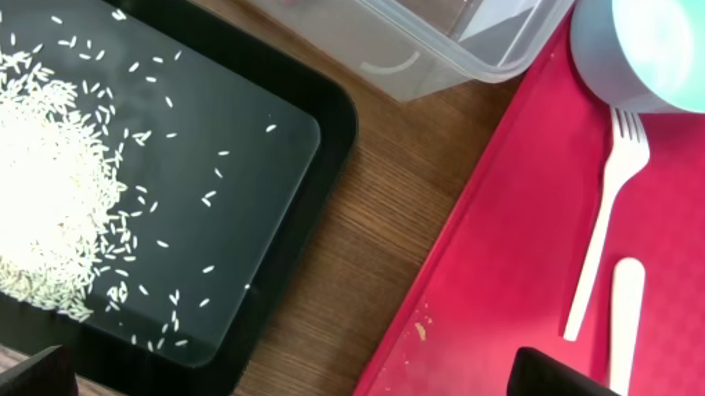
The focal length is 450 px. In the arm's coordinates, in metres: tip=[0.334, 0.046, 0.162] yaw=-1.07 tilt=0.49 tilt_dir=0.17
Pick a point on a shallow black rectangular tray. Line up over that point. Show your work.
Shallow black rectangular tray: pixel (186, 388)
Where the gripper would land: (244, 269)
Gap right in the picture ≈ -0.031 m
Gap up in the picture ≈ -0.061 m
Picture right, in the arm's axes = (cos(yaw), sin(yaw)) = (cos(-1.07), sin(-1.07)) = (0.480, -0.877)
Picture up, in the arm's axes = (-sin(yaw), cos(yaw)) = (0.877, 0.480)
Move = gap right × picture right + gap up × picture up = -0.031 × (0.480, -0.877) + (-0.061) × (0.877, 0.480) = (-0.068, -0.002) m
Goal = tip + move = (0.334, 0.046) + (-0.068, -0.002) = (0.266, 0.044) m
Distance to move = √((-0.068)² + (-0.002)²) = 0.068 m
Lined up already (within 0.02 m)? 0.068 ≥ 0.02, so no
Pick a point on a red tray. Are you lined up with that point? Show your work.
Red tray: pixel (486, 302)
Where the gripper would land: (244, 269)
Gap right in the picture ≈ 0.157 m
Gap up in the picture ≈ -0.023 m
Picture right, in the arm's axes = (cos(yaw), sin(yaw)) = (cos(-1.07), sin(-1.07)) = (0.480, -0.877)
Picture up, in the arm's axes = (-sin(yaw), cos(yaw)) = (0.877, 0.480)
Move = gap right × picture right + gap up × picture up = 0.157 × (0.480, -0.877) + (-0.023) × (0.877, 0.480) = (0.055, -0.149) m
Goal = tip + move = (0.334, 0.046) + (0.055, -0.149) = (0.389, -0.103) m
Distance to move = √(0.055² + (-0.149)²) = 0.159 m
Lined up (within 0.02 m)? 0.159 ≥ 0.02, so no
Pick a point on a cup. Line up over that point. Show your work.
Cup: pixel (657, 10)
Where the gripper would land: (244, 269)
Gap right in the picture ≈ 0.281 m
Gap up in the picture ≈ 0.176 m
Picture right, in the arm's axes = (cos(yaw), sin(yaw)) = (cos(-1.07), sin(-1.07)) = (0.480, -0.877)
Picture up, in the arm's axes = (-sin(yaw), cos(yaw)) = (0.877, 0.480)
Move = gap right × picture right + gap up × picture up = 0.281 × (0.480, -0.877) + 0.176 × (0.877, 0.480) = (0.289, -0.162) m
Goal = tip + move = (0.334, 0.046) + (0.289, -0.162) = (0.623, -0.116) m
Distance to move = √(0.289² + (-0.162)²) = 0.331 m
Lined up already (within 0.02 m)? 0.331 ≥ 0.02, so no
